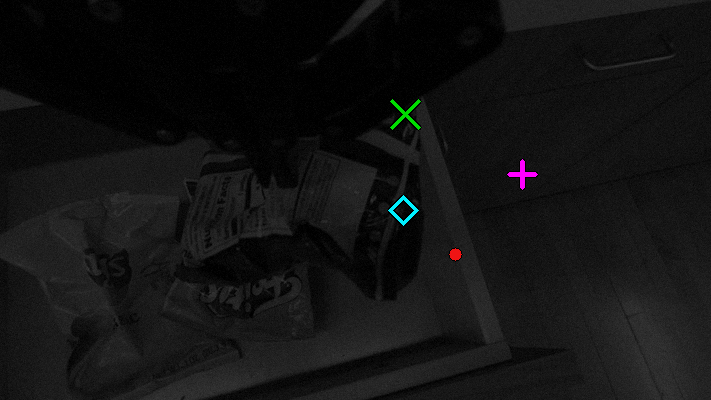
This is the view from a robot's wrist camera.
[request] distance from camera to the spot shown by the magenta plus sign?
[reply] About 849 millimetres.
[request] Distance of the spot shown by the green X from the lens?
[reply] About 175 millimetres.
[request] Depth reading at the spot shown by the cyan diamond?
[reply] About 166 millimetres.
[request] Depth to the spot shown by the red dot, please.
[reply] About 286 millimetres.
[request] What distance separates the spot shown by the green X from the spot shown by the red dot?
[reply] About 143 millimetres.
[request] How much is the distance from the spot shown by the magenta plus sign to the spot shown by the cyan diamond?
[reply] About 762 millimetres.
